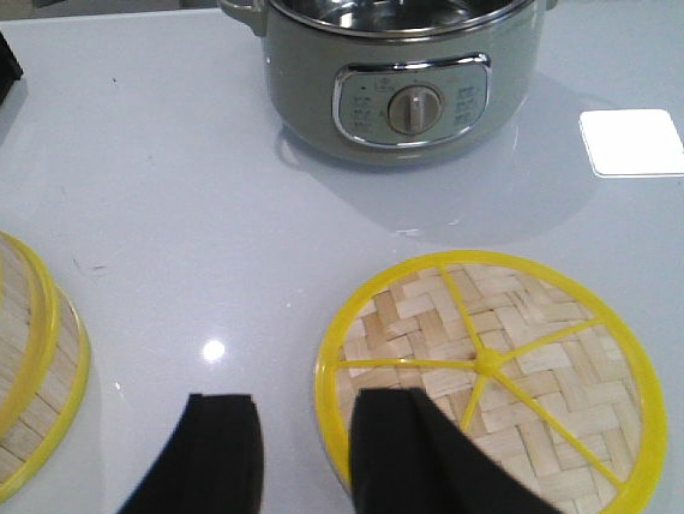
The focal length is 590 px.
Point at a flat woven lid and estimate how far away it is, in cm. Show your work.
Position in the image: (516, 374)
Edge pixels: (318, 352), (665, 415)
Size in pixels = √((665 − 318)² + (415 − 352)²) = 353 px
Physical size ≈ 22.0 cm
Distance from the camera = focal length × physical size ÷ size in pixels = 590 × 22.0 ÷ 353 = 36.8 cm
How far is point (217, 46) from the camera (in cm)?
68.0
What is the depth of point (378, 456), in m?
0.095
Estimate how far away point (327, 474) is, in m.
0.384
